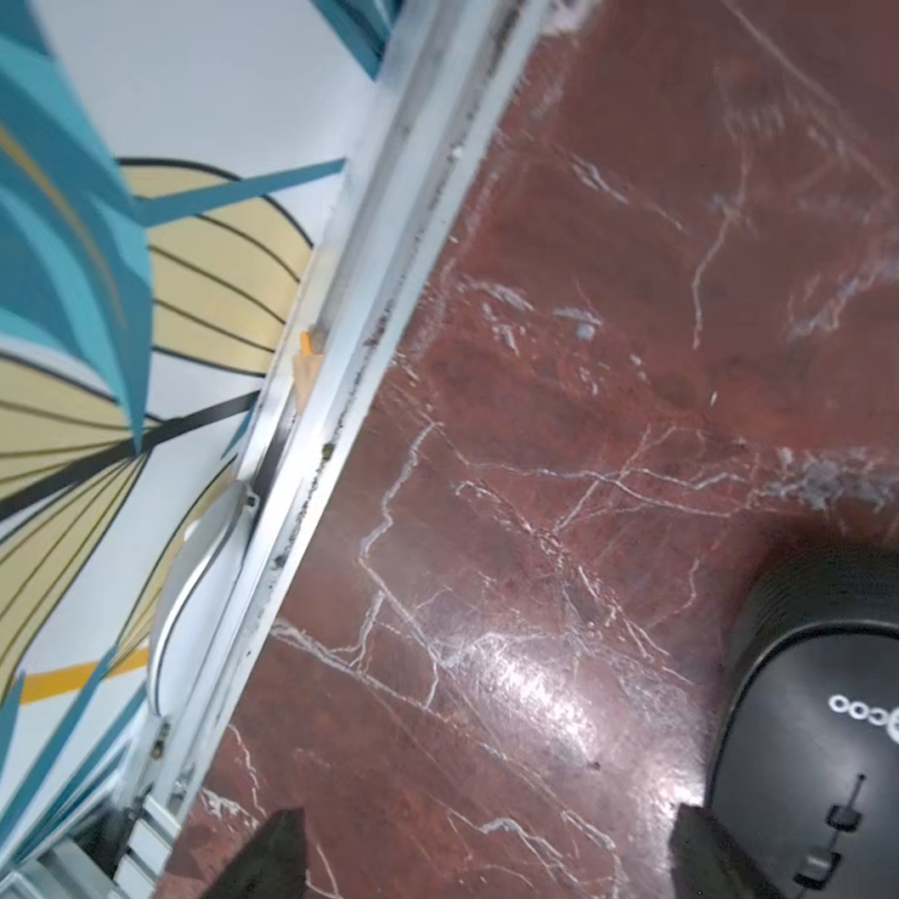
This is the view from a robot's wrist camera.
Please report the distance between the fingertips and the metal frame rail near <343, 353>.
159 millimeters.

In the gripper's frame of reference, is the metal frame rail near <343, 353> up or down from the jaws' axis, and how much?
41 millimeters up.

